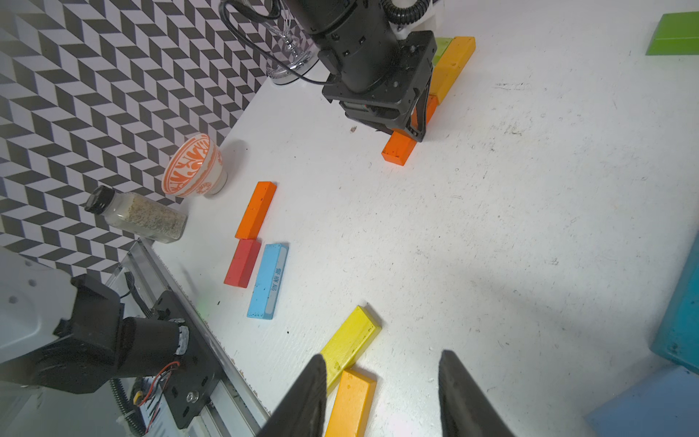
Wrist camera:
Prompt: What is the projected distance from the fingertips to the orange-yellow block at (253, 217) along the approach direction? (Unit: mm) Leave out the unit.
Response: 252

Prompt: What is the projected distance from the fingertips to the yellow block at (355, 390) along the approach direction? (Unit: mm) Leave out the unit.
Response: 64

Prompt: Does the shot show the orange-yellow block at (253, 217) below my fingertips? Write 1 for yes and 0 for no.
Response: 0

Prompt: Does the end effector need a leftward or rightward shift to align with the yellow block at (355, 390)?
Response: left

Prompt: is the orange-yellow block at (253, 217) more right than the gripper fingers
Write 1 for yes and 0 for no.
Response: 0

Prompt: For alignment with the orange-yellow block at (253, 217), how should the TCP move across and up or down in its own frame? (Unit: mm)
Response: left 162, down 57

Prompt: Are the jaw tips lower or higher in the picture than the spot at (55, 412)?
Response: higher

